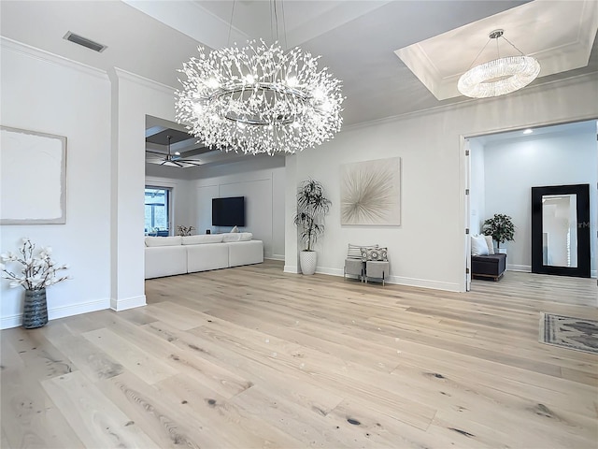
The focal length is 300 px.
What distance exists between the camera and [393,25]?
279 cm

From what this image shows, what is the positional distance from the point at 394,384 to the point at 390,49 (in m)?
3.19

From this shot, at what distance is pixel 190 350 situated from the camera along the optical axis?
2.54 metres

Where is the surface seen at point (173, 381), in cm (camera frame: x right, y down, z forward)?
(-86, 107, 204)

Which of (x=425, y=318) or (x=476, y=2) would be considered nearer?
(x=476, y=2)

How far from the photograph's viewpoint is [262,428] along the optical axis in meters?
1.58

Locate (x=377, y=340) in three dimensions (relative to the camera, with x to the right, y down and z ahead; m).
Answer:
(0.73, 1.08, 2.77)

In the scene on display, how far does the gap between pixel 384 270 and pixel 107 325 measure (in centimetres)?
404

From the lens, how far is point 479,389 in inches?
77.2

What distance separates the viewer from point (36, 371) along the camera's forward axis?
216 cm

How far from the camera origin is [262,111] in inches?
131

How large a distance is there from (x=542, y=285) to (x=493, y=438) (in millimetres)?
5072

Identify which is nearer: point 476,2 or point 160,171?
point 476,2

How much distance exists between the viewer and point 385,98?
4.48 m

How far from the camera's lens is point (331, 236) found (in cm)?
624

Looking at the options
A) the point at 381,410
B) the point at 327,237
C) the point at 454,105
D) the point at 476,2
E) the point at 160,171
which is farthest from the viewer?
the point at 160,171

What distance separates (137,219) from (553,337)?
191 inches

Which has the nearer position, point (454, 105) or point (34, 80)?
point (34, 80)

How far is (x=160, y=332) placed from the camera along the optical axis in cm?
294

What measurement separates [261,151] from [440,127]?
116 inches

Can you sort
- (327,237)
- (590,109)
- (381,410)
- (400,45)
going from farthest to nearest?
(327,237) > (590,109) > (400,45) > (381,410)

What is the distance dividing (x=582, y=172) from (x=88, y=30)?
8789mm

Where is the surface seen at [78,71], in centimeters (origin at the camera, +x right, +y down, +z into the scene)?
(-266, -184, 358)
